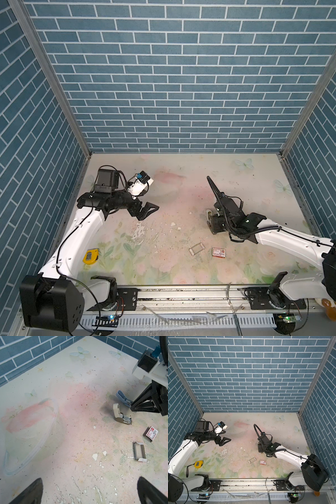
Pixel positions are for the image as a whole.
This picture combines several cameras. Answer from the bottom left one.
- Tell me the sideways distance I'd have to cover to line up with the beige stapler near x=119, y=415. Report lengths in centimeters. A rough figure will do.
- right: 12cm
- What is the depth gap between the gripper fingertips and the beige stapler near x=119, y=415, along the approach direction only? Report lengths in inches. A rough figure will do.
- 11in
